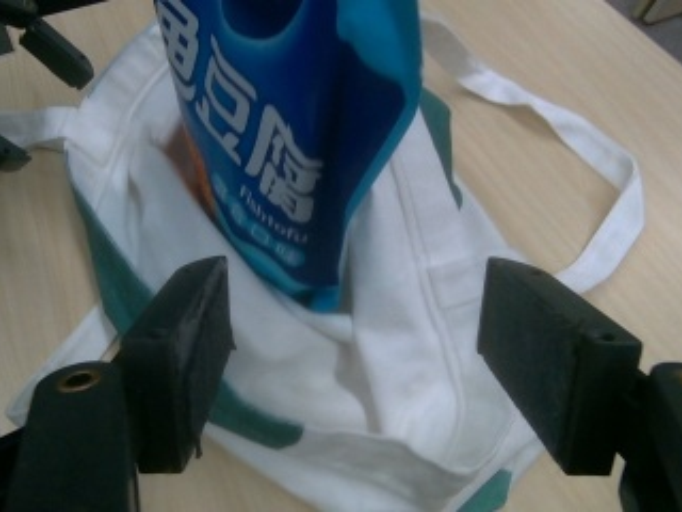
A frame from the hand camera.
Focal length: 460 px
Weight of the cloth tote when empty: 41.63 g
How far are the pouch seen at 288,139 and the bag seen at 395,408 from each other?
14.2 cm.
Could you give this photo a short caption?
A robot gripper hovers over an open white and green tote with a blue packet at its opening.
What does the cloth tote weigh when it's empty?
41.63 g
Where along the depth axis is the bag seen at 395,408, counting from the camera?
23.0 cm.
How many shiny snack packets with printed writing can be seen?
There is one shiny printed packet.
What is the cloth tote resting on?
A light wood-look tabletop.
